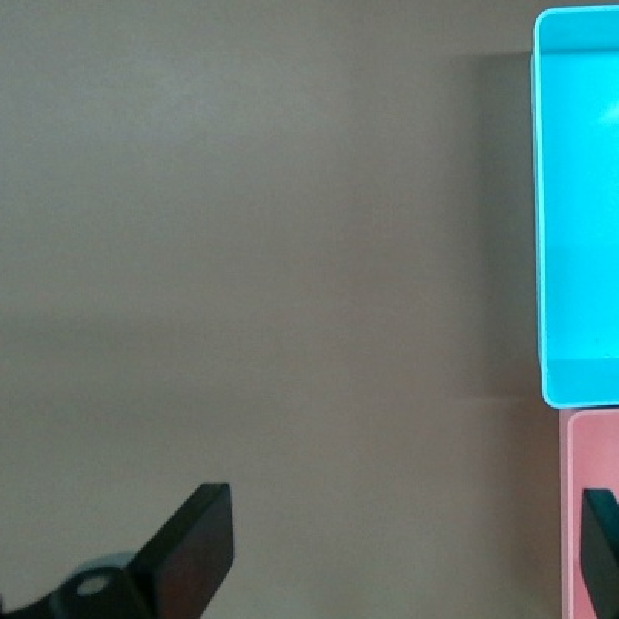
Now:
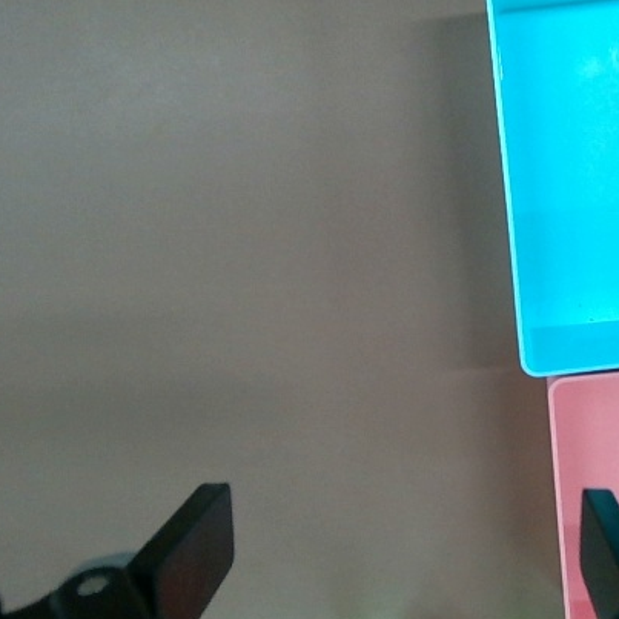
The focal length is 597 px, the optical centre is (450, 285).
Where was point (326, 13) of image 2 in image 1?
[370, 42]
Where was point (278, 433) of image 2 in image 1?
[288, 452]
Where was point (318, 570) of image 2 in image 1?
[316, 595]
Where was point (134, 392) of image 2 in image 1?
[145, 401]
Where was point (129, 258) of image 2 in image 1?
[154, 267]
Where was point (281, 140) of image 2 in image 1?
[316, 161]
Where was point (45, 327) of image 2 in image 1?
[61, 331]
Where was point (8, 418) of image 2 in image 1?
[13, 421]
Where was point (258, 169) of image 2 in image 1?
[291, 187]
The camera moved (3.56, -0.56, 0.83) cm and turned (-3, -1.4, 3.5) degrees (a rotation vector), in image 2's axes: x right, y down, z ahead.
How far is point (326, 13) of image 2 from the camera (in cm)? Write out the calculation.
Match in image 1: (370, 42)
Lens distortion: small
With the camera's turn undone = (370, 42) rotated by (3, 1.4, -3.5) degrees = (367, 11)
Disparity in x = 367 - 326 = 41 px
Pixels from centre = 367 - 450 = -83 px
Depth = (focal length * move right - pixels from centre * move ahead) / disparity = (597 * 3.56 - (-83) * 0.83) / 41 = (2125.32 - (-68.89)) / 41 = 2194.21 / 41 = 53.5 cm
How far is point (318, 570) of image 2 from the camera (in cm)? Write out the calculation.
Match in image 1: (316, 595)
Lens distortion: small
With the camera's turn undone = (316, 595) rotated by (3, 1.4, -3.5) degrees = (352, 562)
Disparity in x = 352 - 318 = 34 px
Pixels from centre = 352 - 450 = -98 px
Depth = (focal length * move right - pixels from centre * move ahead) / disparity = (597 * 3.56 - (-98) * 0.83) / 34 = (2125.32 - (-81.34)) / 34 = 2206.66 / 34 = 64.9 cm
